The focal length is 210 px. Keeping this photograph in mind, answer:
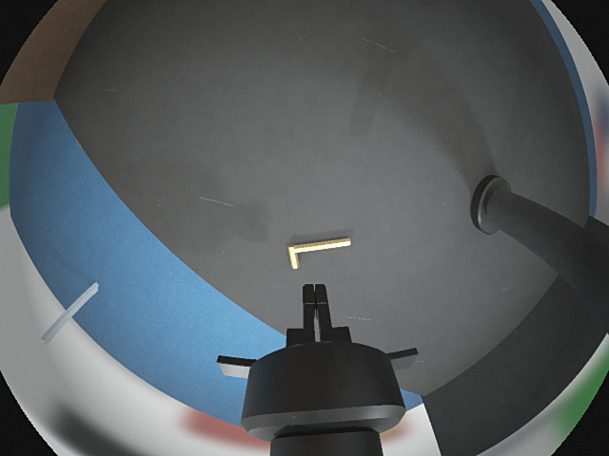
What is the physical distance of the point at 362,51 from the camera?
167 millimetres

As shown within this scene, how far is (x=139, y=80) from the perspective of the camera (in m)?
0.17

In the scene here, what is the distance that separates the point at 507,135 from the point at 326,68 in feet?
0.96

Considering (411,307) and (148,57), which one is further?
(411,307)

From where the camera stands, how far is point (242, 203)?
9.15 inches

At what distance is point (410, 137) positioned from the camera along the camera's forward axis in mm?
204

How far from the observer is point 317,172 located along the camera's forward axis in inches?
8.68

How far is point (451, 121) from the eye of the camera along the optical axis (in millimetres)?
193

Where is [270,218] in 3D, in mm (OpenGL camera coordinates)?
(-39, 10, -240)

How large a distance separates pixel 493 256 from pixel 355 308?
0.28 metres

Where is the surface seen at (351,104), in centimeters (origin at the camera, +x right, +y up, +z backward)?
(5.0, 13.3, -19.2)

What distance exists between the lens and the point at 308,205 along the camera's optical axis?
0.23m

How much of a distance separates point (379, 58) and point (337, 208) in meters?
0.19

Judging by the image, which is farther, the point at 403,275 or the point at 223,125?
the point at 403,275

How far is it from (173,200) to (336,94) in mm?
231

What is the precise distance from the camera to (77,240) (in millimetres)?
1241
